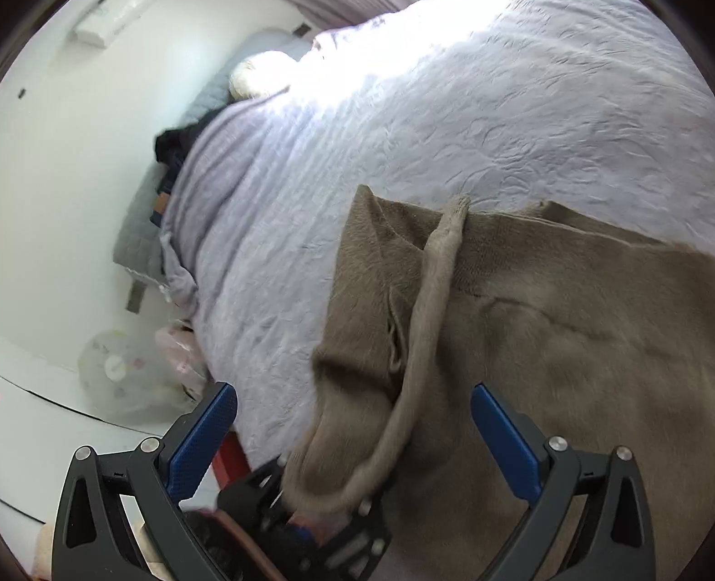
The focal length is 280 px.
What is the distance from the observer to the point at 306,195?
1.794ft

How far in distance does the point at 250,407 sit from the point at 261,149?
84.6cm

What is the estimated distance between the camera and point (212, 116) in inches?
34.46

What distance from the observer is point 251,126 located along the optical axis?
85.2cm

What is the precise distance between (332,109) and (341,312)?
74.3cm

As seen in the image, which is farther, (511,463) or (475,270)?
(475,270)

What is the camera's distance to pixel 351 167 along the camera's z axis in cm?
44.4

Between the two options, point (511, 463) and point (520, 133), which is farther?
point (520, 133)

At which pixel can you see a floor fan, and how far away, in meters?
(119, 372), 0.961 meters

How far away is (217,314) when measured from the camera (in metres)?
0.722

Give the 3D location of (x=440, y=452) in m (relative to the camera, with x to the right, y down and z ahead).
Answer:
(0.057, 0.108, 0.161)

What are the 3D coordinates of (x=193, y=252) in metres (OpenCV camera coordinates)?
(-0.595, -0.144, 0.894)

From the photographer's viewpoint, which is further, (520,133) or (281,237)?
(281,237)

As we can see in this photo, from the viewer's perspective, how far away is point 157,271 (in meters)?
1.025

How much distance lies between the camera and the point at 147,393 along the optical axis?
1.058 meters

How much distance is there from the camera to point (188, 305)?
3.012ft

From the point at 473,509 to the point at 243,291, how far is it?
1.984 feet

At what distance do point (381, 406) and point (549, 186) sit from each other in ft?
0.691
